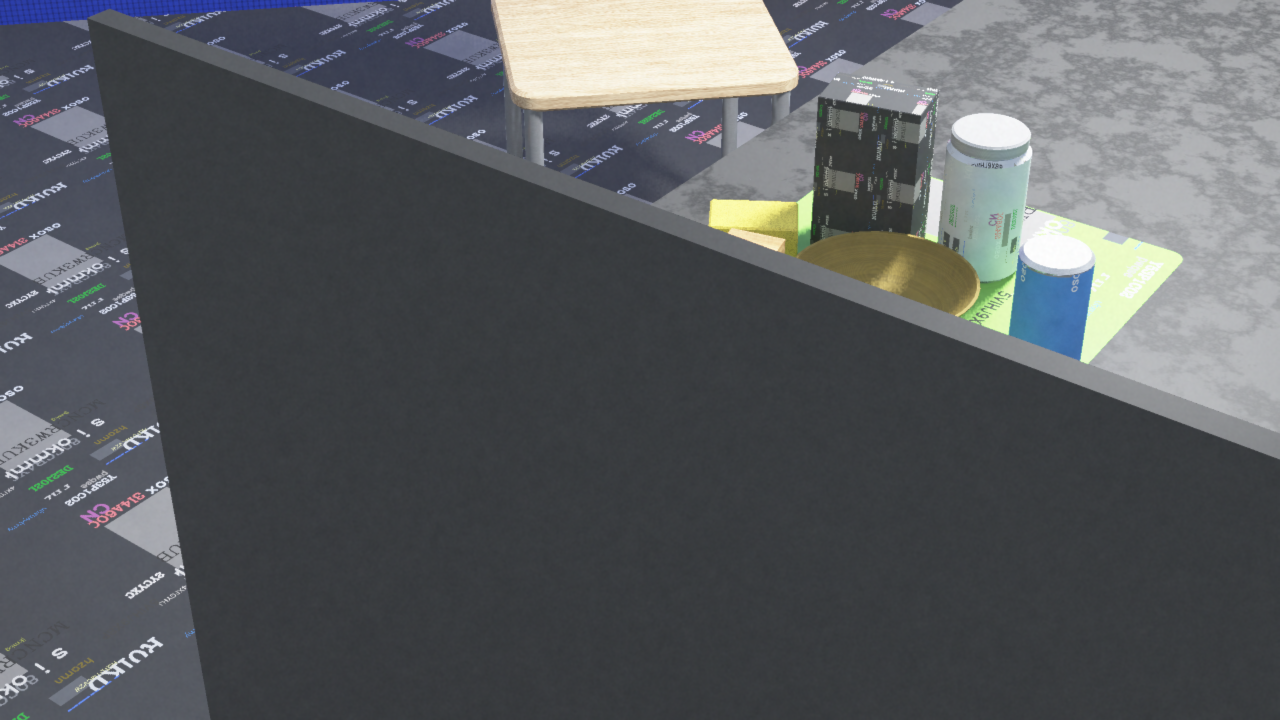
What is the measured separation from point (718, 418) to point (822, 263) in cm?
74.2

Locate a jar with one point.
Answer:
(986, 192)

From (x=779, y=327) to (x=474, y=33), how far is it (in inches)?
124.95

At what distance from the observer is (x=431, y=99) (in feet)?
12.601

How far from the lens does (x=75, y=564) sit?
2.627 metres

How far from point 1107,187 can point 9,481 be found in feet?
5.452

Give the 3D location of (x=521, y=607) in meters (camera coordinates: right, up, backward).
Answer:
(-0.082, -0.172, -1.314)

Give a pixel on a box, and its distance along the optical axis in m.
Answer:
(872, 157), 1.817 m

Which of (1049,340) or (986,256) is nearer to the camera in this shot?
(1049,340)

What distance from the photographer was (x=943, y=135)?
6.882 feet

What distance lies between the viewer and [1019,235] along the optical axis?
1.821 meters

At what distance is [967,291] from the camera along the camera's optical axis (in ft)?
5.823

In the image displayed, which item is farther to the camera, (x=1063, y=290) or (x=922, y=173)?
(x=922, y=173)

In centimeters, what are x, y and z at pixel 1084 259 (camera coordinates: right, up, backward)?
(38.3, 8.7, -163.4)

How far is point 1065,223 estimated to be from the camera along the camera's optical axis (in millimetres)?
1933

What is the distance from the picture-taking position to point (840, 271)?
72.09 inches

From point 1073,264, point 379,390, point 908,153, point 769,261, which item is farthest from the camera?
point 908,153

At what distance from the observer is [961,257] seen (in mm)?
1805

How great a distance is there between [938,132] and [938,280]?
0.343 meters
